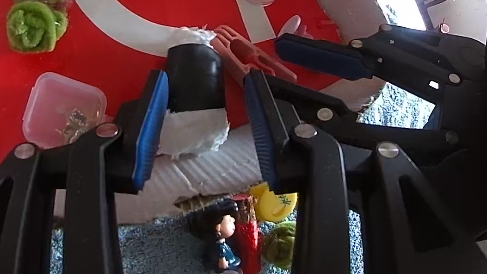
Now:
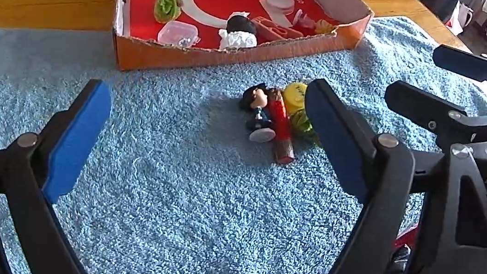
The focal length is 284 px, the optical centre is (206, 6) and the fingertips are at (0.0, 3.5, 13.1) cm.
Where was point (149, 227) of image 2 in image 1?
out of view
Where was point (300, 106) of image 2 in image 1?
[280, 220]
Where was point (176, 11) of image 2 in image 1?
[56, 32]
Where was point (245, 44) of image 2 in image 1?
[210, 163]
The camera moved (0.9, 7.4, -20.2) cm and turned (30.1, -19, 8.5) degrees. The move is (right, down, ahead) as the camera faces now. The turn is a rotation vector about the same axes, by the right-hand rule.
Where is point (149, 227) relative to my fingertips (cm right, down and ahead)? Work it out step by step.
In image 1: out of view, so can't triangulate
Depth by eye ≈ 14.4 cm
Right of the camera ≈ -3.8 cm
Down from the camera ≈ 14.7 cm
Offset = (right, down, depth) − fingertips = (-3.8, 14.7, 14.4) − (0.0, 3.5, 13.1) = (-3.8, 11.2, 1.3) cm
Between the fingers? no
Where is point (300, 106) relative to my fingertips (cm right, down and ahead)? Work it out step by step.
In image 1: (280, 220)
Lens distortion: too large to triangulate
Depth by eye ≈ 23.0 cm
Right of the camera ≈ 8.3 cm
Down from the camera ≈ 8.8 cm
Offset = (right, down, depth) − fingertips = (8.3, 8.8, 23.0) − (0.0, 3.5, 13.1) = (8.3, 5.3, 9.9) cm
Between the fingers? no
